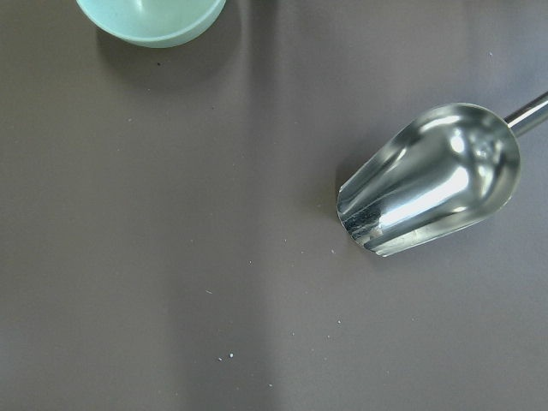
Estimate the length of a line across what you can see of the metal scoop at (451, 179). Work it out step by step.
Real size ~ 9.9 cm
Edges: (427, 112), (469, 226)
Apparent size = sqrt((469 - 427)**2 + (226 - 112)**2) = 121 px
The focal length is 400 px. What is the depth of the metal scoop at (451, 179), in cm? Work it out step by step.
Depth = focal length * real size / apparent size = 400 * 9.9 / 121 = 32.7 cm
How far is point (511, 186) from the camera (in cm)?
30.8
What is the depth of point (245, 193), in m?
0.361
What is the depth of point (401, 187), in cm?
33.2
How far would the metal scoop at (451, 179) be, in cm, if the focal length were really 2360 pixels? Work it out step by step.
Depth = focal length * real size / apparent size = 2360 * 9.9 / 121 = 193.1 cm
